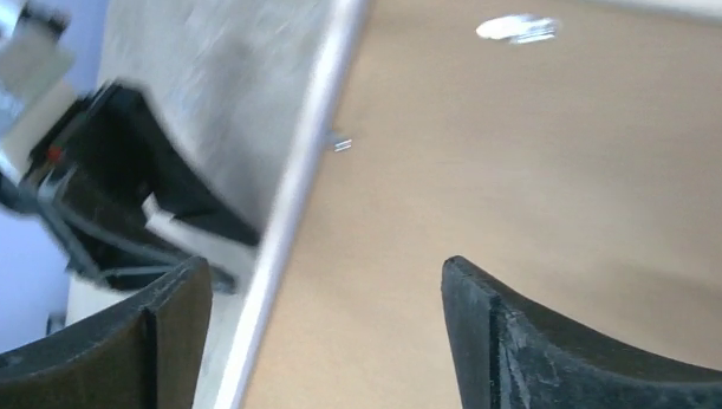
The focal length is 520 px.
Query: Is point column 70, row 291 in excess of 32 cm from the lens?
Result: Yes.
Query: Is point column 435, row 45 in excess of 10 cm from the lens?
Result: Yes.
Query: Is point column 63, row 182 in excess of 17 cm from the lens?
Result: Yes.
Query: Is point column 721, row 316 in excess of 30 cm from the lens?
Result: No.
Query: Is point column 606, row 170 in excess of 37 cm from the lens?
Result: No.
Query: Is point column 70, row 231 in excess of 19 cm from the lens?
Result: Yes.
